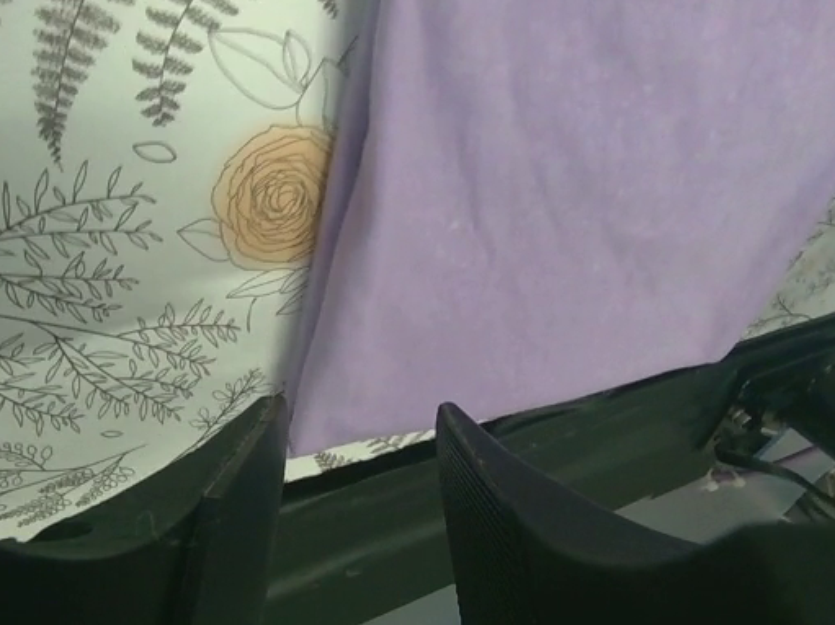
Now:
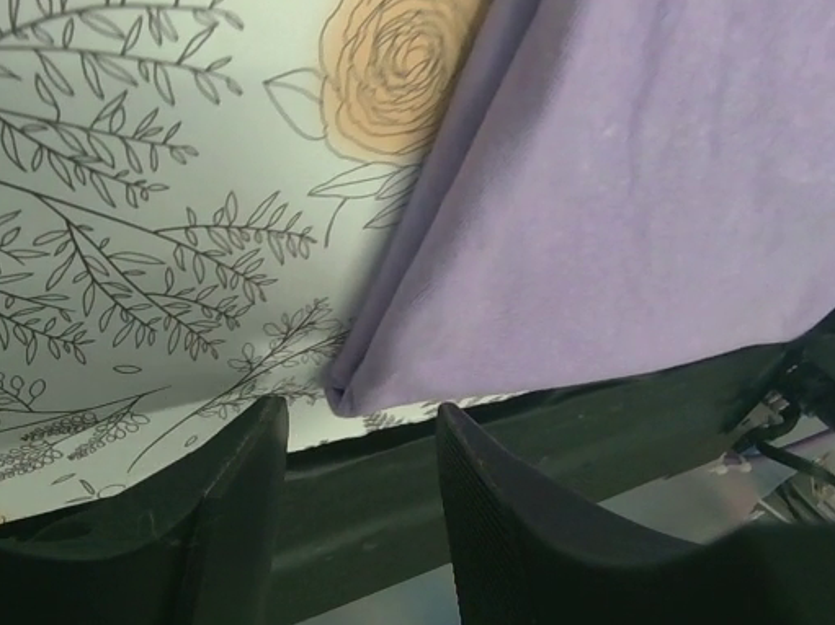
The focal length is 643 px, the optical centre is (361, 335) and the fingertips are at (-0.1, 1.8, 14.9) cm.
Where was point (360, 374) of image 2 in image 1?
[294, 424]
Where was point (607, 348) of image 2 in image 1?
[513, 385]
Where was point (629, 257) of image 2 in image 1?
[508, 311]
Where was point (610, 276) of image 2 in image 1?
[495, 328]
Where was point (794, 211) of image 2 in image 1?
[655, 258]
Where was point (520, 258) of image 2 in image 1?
[404, 324]
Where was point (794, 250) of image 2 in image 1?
[677, 287]
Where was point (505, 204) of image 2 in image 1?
[368, 289]
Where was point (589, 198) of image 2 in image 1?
[453, 273]
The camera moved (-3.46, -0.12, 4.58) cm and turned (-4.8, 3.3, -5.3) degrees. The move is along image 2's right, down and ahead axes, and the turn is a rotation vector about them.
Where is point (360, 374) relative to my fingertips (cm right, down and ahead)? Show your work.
Match in image 1: (294, 424)
Lens distortion: small
Corrected for the turn = (294, 424) rotated by (4.8, -3.3, 5.3) degrees = (252, 362)
Disparity in x = 252 - 360 = -108 px
Pixels from centre = 252 - 361 = -109 px
Depth = (focal length * move right - pixels from centre * move ahead) / disparity = (643 * (-3.46) - (-109) * 4.58) / (-108) = (-2224.78 - (-499.22)) / (-108) = -1725.56 / (-108) = 16.0 cm
Right of the camera = (x - centre x) * depth / focal length = (360 - 361) * 16.0 / 643 = 0.0 cm
Down from the camera = (y - centre y) * depth / focal length = (374 - 335) * 16.0 / 643 = 1.0 cm
Offset = (right, down, depth) - fingertips = (0.0, 1.0, 16.0) - (-0.1, 1.8, 14.9) = (0.1, -0.8, 1.1) cm
Would the fingertips close on that exact spot? maybe
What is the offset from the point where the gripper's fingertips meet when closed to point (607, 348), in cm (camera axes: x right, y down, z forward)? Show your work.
Match in image 1: (513, 385)
Lens distortion: small
Corrected for the turn = (513, 385) rotated by (4.8, -3.3, 5.3) degrees = (471, 343)
Disparity in x = 471 - 607 = -136 px
Pixels from centre = 471 - 361 = 110 px
Depth = (focal length * move right - pixels from centre * move ahead) / disparity = (643 * (-3.46) - 110 * 4.58) / (-136) = (-2224.78 - 503.8) / (-136) = -2728.58 / (-136) = 20.1 cm
Right of the camera = (x - centre x) * depth / focal length = (607 - 361) * 20.1 / 643 = 7.7 cm
Down from the camera = (y - centre y) * depth / focal length = (348 - 335) * 20.1 / 643 = 0.4 cm
Offset = (right, down, depth) - fingertips = (7.7, 0.4, 20.1) - (-0.1, 1.8, 14.9) = (7.8, -1.4, 5.2) cm
Would the fingertips close on that exact spot? no
